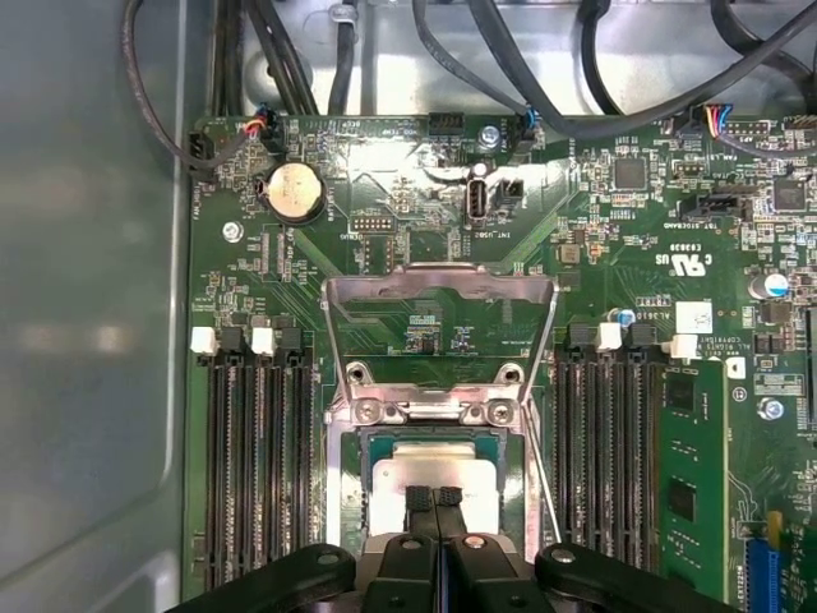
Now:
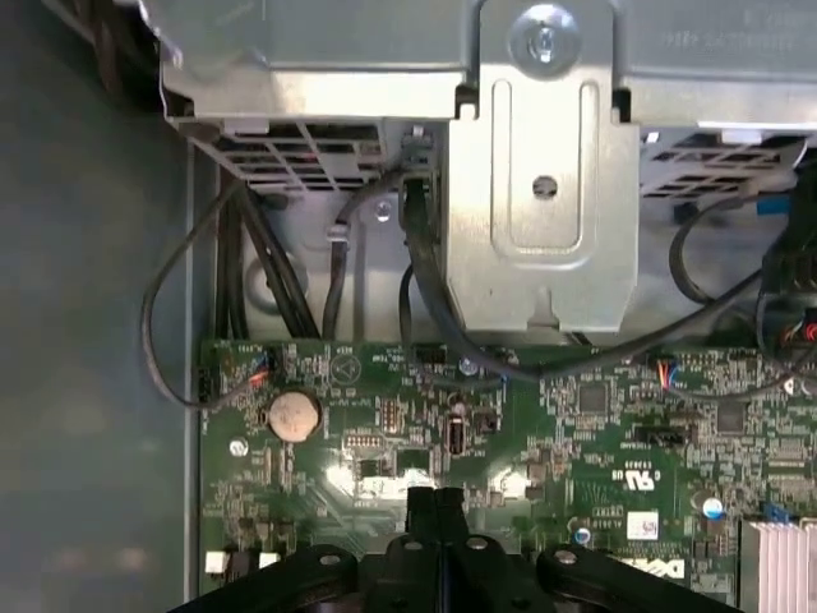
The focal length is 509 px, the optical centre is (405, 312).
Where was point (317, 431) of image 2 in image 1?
[320, 207]
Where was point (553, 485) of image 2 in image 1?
[589, 271]
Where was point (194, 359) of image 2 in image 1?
[186, 131]
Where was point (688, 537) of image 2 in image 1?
[748, 330]
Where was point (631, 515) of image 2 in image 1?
[680, 306]
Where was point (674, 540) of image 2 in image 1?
[732, 334]
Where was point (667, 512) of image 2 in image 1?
[721, 302]
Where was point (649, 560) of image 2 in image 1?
[704, 357]
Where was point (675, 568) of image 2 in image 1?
[735, 367]
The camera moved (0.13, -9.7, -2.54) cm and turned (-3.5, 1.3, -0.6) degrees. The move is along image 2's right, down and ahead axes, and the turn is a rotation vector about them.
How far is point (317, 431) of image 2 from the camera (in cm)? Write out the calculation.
Match in image 1: (320, 207)
Lens distortion: small
Corrected for the turn = (320, 207) rotated by (3.5, -1.3, 0.6) degrees = (308, 173)
Disparity in y = 173 − 431 = -258 px
Pixels from centre = 173 − 312 = -139 px
Depth = (focal length × move down − pixels from centre × move ahead) / disparity = (509 × (-9.7) − (-139) × (-2.54)) / (-258) = (-4937.3 − 353.06) / (-258) = -5290.36 / (-258) = 20.5 cm
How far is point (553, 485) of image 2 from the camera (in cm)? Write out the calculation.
Match in image 1: (589, 271)
Lens distortion: small
Corrected for the turn = (589, 271) rotated by (3.5, -1.3, 0.6) degrees = (578, 242)
Disparity in y = 242 − 485 = -243 px
Pixels from centre = 242 − 312 = -70 px
Depth = (focal length × move down − pixels from centre × move ahead) / disparity = (509 × (-9.7) − (-70) × (-2.54)) / (-243) = (-4937.3 − 177.8) / (-243) = -5115.1 / (-243) = 21.0 cm
